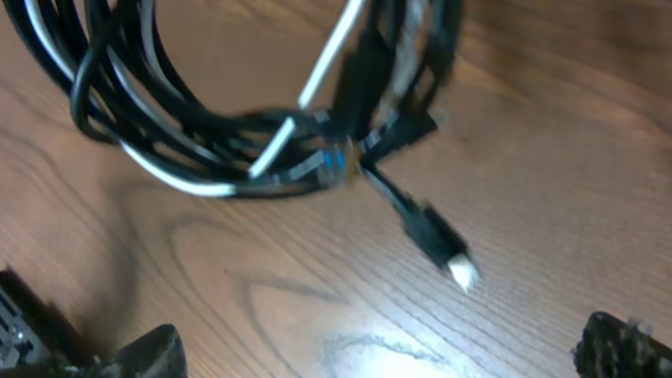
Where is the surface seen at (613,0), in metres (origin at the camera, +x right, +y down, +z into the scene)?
(0.174, -0.118, 0.273)

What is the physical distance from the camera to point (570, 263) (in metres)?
0.264

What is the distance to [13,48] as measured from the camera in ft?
2.165

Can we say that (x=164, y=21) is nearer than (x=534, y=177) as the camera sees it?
No

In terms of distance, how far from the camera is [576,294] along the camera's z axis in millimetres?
260

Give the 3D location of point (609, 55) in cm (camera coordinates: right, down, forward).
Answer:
(17.0, -8.3, 27.0)

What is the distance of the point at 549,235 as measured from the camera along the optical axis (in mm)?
273

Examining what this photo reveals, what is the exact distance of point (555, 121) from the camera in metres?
0.281

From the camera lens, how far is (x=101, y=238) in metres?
0.501

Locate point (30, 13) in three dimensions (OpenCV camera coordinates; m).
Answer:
(-0.072, -0.041, 0.113)

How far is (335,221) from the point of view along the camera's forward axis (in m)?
0.354

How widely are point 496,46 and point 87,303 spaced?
0.472 m

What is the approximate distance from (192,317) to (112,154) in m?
0.212

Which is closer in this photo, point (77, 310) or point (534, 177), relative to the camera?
point (534, 177)

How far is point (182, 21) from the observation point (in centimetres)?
48.2

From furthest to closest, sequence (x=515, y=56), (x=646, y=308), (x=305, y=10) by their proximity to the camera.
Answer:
(x=305, y=10) → (x=515, y=56) → (x=646, y=308)

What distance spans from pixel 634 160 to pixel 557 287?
8.8 cm

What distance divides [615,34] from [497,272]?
6.52 inches

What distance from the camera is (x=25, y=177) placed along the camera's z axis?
1.955 ft

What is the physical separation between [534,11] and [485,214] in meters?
0.141

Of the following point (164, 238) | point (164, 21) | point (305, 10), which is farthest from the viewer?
point (164, 21)

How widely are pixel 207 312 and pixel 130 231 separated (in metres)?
0.135

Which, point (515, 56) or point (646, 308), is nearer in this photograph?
point (646, 308)
